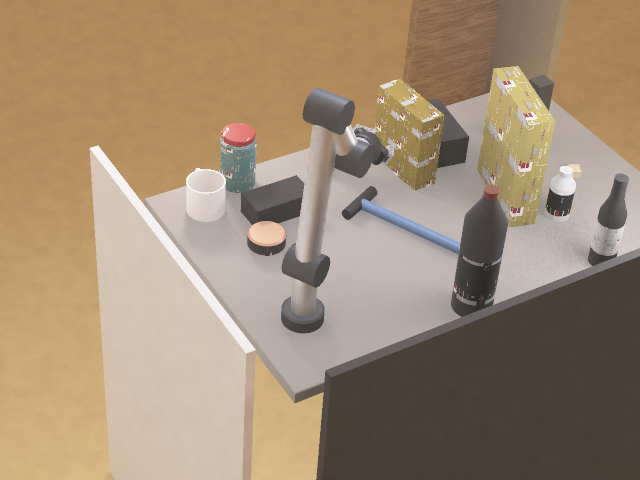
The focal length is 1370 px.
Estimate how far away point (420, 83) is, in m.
4.868
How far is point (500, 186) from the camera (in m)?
3.135
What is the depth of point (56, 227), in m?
4.394
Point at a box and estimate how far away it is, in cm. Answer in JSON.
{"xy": [515, 144], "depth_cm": 301.6}
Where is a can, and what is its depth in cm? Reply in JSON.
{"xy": [266, 238], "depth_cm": 297.7}
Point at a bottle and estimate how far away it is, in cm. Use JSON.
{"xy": [480, 254], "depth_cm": 275.4}
